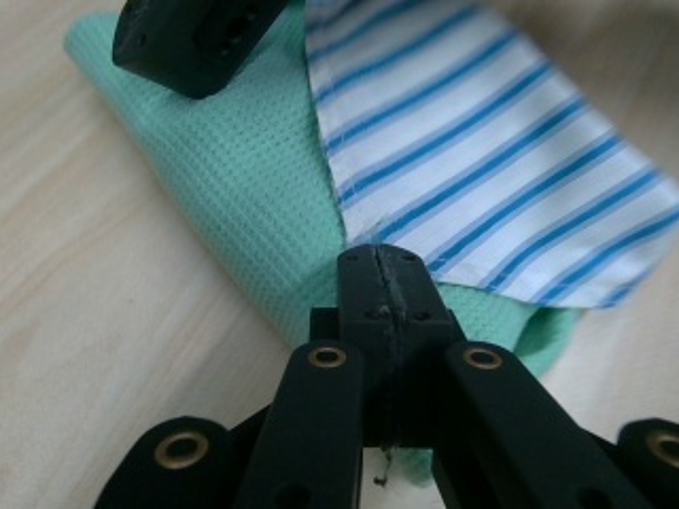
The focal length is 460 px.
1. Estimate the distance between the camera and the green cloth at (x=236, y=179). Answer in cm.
Roughly 11.2cm from the viewpoint.
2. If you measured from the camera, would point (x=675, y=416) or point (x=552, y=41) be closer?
Point (x=675, y=416), it seems.
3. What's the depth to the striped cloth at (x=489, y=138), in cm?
15.4cm from the camera.
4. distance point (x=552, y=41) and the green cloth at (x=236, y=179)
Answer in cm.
15.5cm
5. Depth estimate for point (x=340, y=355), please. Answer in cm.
7.2cm or so.
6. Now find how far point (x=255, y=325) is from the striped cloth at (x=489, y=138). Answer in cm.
It comes to 9.7cm.
